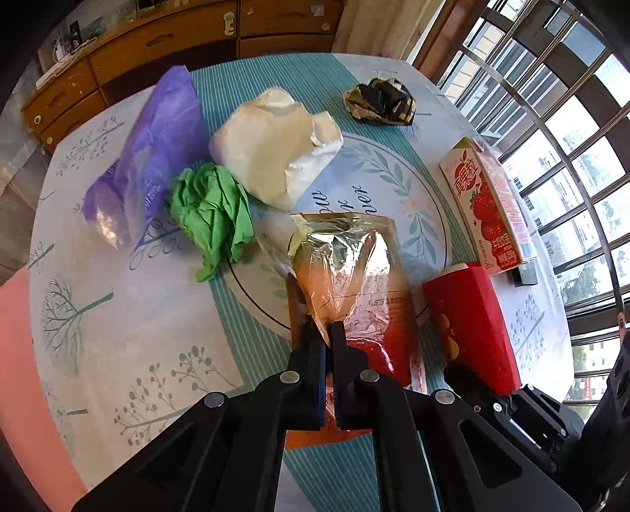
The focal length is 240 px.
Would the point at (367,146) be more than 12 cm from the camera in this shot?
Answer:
Yes.
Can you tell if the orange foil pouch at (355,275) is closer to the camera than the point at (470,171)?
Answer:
Yes.
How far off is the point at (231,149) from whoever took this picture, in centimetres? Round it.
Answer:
14
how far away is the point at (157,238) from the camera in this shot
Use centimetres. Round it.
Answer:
15
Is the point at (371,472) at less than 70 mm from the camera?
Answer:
No.
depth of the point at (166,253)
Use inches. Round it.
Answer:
6
